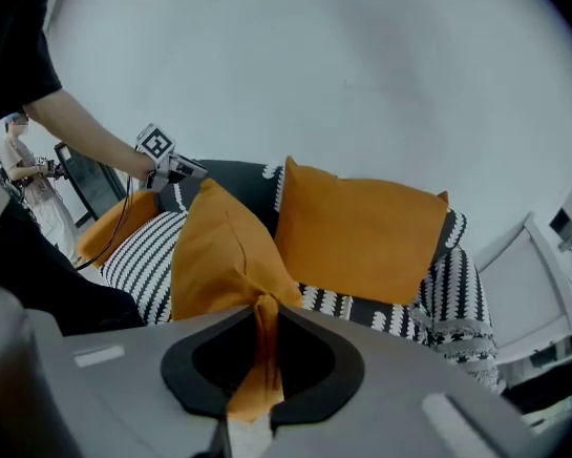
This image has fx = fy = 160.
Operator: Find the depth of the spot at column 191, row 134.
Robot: 60.5 centimetres
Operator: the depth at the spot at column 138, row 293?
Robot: 44.8 centimetres
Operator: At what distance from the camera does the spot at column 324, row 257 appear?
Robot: 45.1 centimetres
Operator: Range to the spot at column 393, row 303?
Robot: 48.1 centimetres
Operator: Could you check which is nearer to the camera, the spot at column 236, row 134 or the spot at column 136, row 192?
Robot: the spot at column 236, row 134
